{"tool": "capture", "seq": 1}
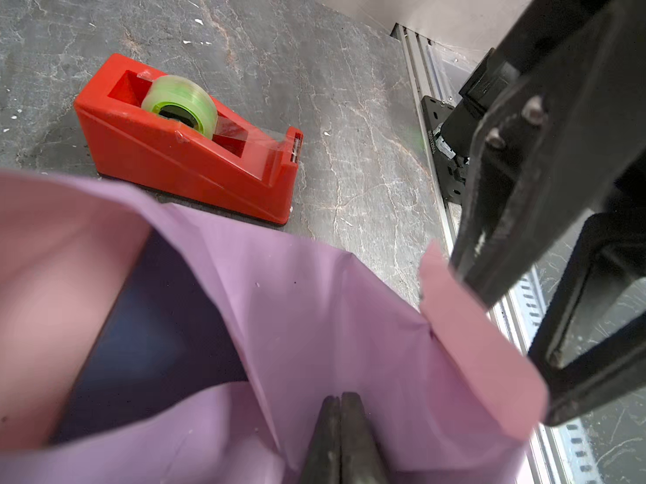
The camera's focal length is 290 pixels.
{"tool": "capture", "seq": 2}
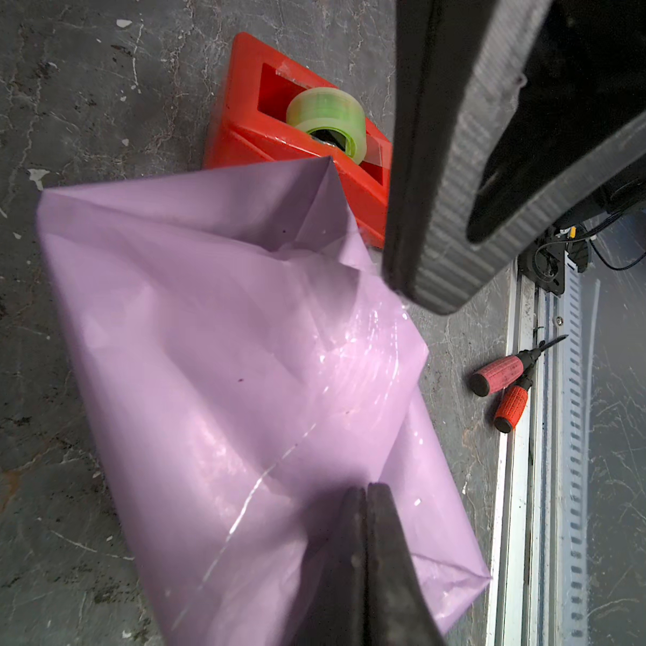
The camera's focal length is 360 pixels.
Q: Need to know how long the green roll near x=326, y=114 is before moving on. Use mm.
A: 43 mm.
